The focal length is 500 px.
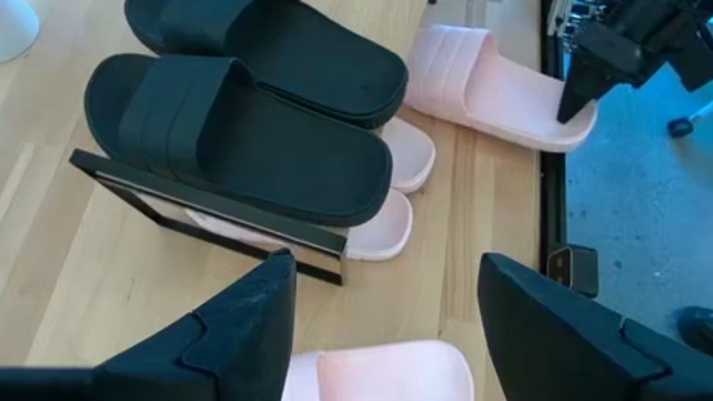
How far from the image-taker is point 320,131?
0.37 metres

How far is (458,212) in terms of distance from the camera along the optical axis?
0.53 meters

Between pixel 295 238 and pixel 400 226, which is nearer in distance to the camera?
pixel 295 238

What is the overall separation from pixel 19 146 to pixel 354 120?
1.313ft

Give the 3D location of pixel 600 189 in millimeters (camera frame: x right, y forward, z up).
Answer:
(701, 1467, 31)

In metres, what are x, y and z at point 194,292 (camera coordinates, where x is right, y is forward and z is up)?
(-0.160, 0.482, -0.091)

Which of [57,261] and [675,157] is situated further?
[675,157]

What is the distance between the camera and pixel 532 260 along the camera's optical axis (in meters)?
0.52

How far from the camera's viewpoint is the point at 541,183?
56.4 centimetres

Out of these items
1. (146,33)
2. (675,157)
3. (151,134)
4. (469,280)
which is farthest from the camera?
(675,157)

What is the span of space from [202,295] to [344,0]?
0.31m

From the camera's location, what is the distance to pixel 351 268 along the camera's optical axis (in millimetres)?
502

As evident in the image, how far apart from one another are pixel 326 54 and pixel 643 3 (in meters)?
0.29

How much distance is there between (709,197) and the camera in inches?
58.25

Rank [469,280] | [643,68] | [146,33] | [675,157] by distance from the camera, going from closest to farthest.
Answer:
[469,280]
[146,33]
[643,68]
[675,157]

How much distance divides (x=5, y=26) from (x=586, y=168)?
1.44 m

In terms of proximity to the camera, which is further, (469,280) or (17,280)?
(17,280)

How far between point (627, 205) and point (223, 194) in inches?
55.54

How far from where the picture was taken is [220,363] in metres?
0.06

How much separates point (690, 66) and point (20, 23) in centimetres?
71.1

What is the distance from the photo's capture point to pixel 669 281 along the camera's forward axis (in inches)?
54.26

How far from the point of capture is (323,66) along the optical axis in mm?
390

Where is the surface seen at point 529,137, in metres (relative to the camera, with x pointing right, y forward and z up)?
(0.183, 0.536, 0.067)
